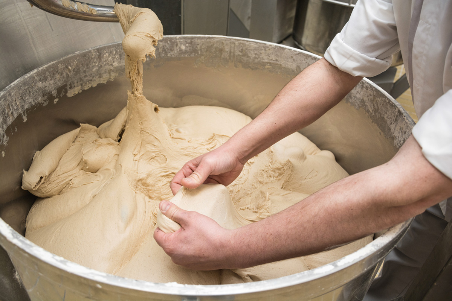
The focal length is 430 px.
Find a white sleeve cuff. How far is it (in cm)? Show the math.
Location: (355, 59)
Edges: (327, 49), (384, 70)
Apparent size = √((384 - 327)² + (70 - 49)²) = 61 px
True size ≈ 13.6 cm
Distance from the camera = focal length × true size / apparent size = 430 × 13.6 / 61 = 95.9 cm
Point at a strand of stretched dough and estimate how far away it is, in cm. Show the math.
Location: (138, 40)
Edges: (138, 7), (138, 93)
Apparent size = 93 - 7 = 86 px
True size ≈ 20.0 cm
Distance from the camera = focal length × true size / apparent size = 430 × 20.0 / 86 = 100.0 cm
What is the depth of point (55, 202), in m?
1.049
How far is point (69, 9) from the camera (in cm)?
101.1
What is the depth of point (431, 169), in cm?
64.6
